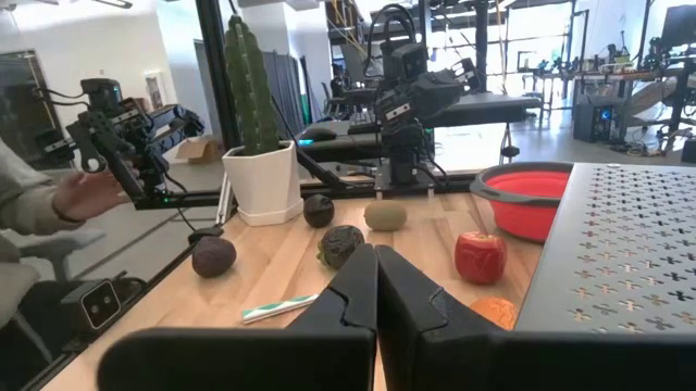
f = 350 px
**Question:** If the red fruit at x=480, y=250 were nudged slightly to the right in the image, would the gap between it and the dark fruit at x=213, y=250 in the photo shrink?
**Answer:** No.

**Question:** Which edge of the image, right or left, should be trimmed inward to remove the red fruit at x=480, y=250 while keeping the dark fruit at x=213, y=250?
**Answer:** Right.

